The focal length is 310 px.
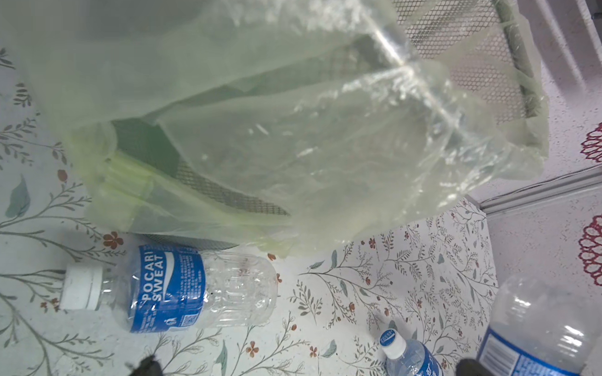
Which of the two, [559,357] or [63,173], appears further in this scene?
[63,173]

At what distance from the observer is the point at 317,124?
0.096 metres

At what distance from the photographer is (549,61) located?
50.2 centimetres

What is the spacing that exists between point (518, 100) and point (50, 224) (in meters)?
0.350

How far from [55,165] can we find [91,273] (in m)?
0.105

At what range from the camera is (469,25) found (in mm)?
243

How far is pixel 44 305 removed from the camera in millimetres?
235

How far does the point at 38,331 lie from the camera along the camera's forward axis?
0.750 feet

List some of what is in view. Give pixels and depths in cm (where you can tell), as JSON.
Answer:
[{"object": "Pocari Sweat bottle", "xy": [181, 289], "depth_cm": 23.4}, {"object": "floral mat", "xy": [329, 291], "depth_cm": 39.5}, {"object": "bin", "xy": [233, 70]}]

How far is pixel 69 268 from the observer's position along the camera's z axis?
0.709 ft

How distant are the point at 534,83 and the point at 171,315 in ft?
0.946

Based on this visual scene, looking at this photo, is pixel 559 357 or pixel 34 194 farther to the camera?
pixel 34 194

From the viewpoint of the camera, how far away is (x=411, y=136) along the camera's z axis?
9.7cm

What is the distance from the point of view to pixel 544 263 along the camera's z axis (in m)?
0.710

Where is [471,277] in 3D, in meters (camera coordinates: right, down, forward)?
(0.367, 0.181, 0.633)

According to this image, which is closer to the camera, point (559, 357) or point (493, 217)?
point (559, 357)

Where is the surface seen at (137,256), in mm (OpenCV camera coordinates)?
(-120, 48, 233)

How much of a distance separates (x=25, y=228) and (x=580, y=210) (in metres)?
0.976
